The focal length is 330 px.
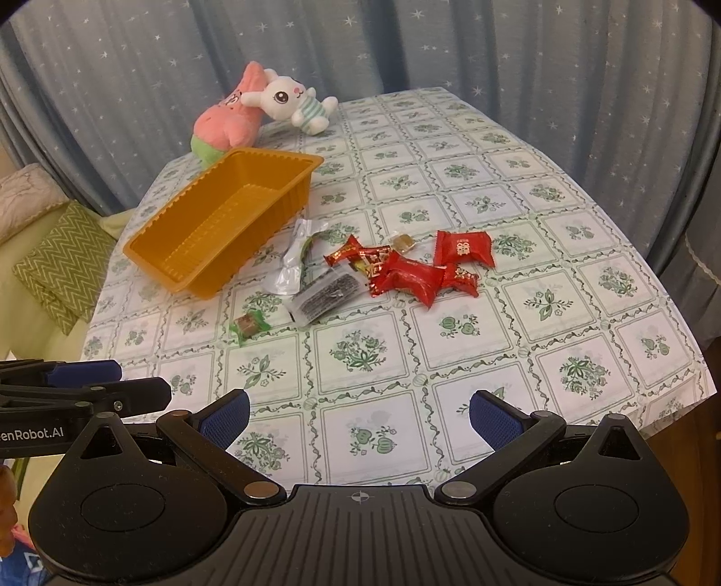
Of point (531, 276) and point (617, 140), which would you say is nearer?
point (531, 276)

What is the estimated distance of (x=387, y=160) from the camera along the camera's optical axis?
518 millimetres

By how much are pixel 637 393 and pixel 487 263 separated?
210 millimetres

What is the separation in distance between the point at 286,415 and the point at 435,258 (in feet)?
0.751

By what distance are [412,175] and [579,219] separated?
10.09 inches

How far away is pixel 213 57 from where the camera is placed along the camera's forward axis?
743 millimetres

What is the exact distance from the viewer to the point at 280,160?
18.68 inches

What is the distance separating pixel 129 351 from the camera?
0.380 metres

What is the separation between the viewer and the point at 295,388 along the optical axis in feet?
1.017

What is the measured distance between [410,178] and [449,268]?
21.0cm

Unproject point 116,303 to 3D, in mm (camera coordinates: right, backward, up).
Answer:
(-397, -445, 13)

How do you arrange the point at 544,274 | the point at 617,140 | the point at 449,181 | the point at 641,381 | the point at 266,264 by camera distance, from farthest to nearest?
1. the point at 617,140
2. the point at 449,181
3. the point at 266,264
4. the point at 544,274
5. the point at 641,381

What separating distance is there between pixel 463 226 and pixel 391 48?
0.678 metres

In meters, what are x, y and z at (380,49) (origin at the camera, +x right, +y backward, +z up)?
(0.054, -0.689, 0.689)

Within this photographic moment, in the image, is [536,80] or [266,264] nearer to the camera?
[266,264]

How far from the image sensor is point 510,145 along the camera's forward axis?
1.625 ft

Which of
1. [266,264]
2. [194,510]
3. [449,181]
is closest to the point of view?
[194,510]

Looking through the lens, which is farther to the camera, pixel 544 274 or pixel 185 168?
pixel 185 168

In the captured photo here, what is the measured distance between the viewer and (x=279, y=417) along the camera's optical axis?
295mm

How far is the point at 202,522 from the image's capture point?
4.4 centimetres

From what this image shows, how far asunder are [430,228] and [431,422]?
24.2cm

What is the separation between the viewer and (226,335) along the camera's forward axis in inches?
14.37

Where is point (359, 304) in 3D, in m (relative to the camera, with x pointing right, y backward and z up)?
(-0.001, -0.355, 0.008)
